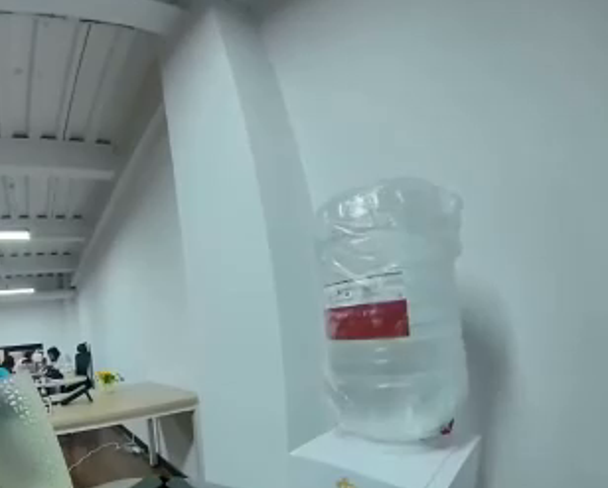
(1) Depth to the spot at pixel (x=137, y=267), please. Report lengths in feet. Reply in plain English.
Solution: Close to 7.4 feet.
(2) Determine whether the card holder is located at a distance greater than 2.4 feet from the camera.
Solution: This photo doesn't show any card holder.
(3) Of the two, the spot at pixel (x=381, y=315) and the spot at pixel (x=105, y=390), which is closest to the camera? Reply in plain English.
Solution: The spot at pixel (x=381, y=315) is closest.
